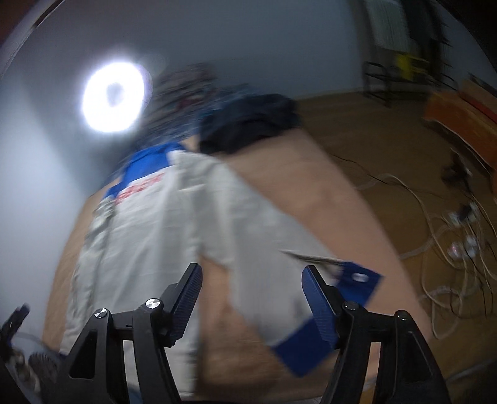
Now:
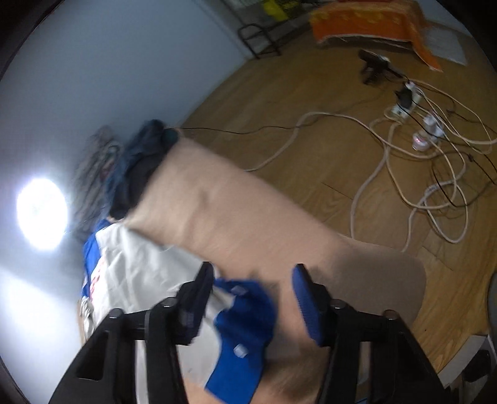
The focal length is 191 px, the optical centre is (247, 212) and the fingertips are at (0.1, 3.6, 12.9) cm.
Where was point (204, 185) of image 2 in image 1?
[330, 187]
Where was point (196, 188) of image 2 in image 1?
[319, 184]
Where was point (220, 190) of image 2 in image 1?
[344, 199]
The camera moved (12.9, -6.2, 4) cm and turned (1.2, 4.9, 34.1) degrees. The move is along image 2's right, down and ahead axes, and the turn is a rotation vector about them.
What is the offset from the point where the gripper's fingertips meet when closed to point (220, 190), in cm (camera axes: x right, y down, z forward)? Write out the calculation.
In image 1: (344, 199)
Lens distortion: too large to triangulate
Depth by eye ≈ 23.8 cm
Right of the camera ≈ -3.5 cm
Down from the camera ≈ -2.9 cm
Offset = (right, down, depth) - fingertips = (-3.5, -2.9, 23.8) - (0.1, 3.6, 12.9) = (-3.6, -6.5, 10.9) cm
Is that point where the fingertips would close? no
